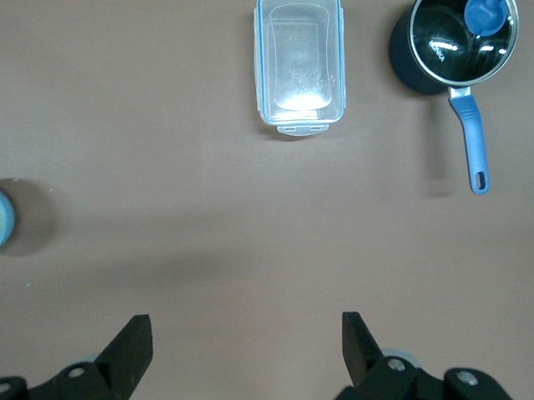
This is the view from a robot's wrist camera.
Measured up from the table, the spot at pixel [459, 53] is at 2.9 inches.
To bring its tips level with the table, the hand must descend 16.8 inches.
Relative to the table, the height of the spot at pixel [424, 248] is 0.0 inches.
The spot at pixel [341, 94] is 2.3 inches above the table.
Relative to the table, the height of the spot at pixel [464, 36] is 3.2 inches.
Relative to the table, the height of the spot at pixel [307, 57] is 2.0 inches.
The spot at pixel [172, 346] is 0.0 inches above the table.
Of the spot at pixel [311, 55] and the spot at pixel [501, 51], the spot at pixel [311, 55] is lower.
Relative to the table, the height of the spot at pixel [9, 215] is 1.3 inches.
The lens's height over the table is 23.0 inches.
